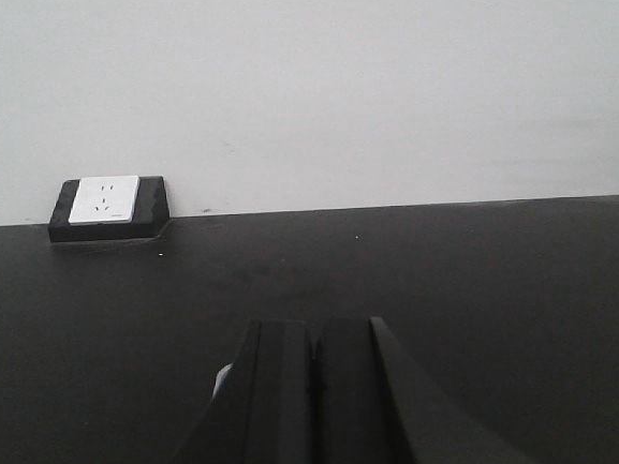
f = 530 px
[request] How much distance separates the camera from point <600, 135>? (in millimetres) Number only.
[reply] 823
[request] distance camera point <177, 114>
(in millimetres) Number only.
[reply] 799
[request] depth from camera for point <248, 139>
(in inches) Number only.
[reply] 32.1
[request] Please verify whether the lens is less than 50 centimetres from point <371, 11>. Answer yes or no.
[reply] no
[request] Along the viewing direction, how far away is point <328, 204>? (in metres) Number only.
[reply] 0.853
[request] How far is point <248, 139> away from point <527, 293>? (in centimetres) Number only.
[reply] 45.9
